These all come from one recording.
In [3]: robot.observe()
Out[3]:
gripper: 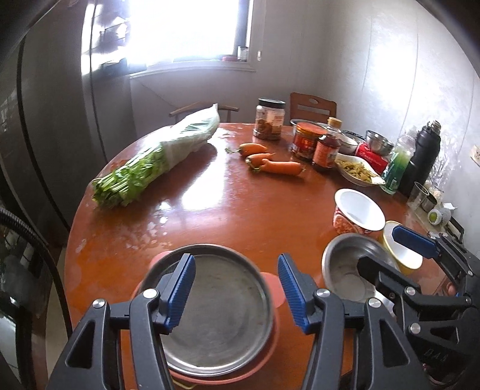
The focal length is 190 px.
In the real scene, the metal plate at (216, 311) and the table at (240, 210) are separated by 19.0cm, point to point.
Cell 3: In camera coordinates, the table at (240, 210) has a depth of 32.5cm.
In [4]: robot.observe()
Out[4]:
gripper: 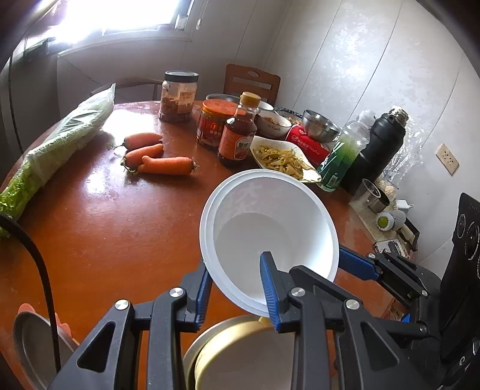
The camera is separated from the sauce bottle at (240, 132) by 31.6cm.
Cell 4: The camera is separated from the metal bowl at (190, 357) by 11.9cm.
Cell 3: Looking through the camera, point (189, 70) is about 100.1cm away.
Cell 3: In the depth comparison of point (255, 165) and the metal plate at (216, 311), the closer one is the metal plate at (216, 311).
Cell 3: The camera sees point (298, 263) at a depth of 25.2cm.
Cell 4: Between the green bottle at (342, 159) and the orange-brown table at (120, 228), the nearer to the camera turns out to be the orange-brown table.
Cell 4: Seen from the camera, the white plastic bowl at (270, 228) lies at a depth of 17.0cm.
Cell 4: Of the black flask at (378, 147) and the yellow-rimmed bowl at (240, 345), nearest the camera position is the yellow-rimmed bowl.
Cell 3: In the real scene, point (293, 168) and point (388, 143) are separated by 40.1cm, point to point.
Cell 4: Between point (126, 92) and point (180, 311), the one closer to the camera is point (180, 311).
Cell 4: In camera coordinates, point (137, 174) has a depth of 29.1cm.
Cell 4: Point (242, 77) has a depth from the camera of 98.8cm.
